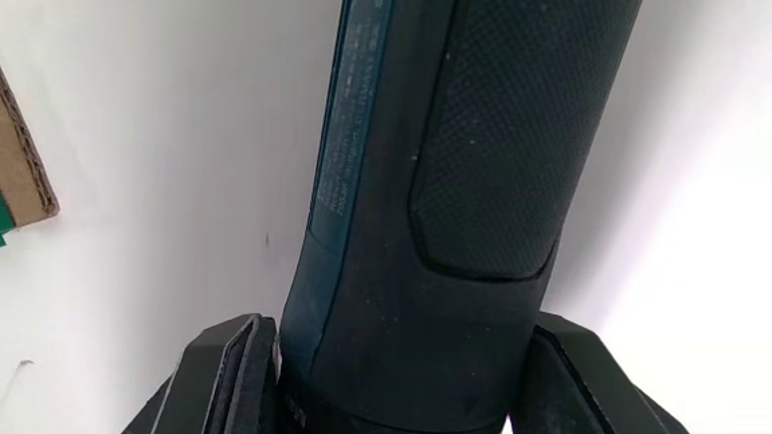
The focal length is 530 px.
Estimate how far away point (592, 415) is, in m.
0.07
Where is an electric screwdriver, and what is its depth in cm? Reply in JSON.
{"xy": [471, 78], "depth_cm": 6.0}
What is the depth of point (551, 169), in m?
0.07
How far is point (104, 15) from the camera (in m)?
0.10
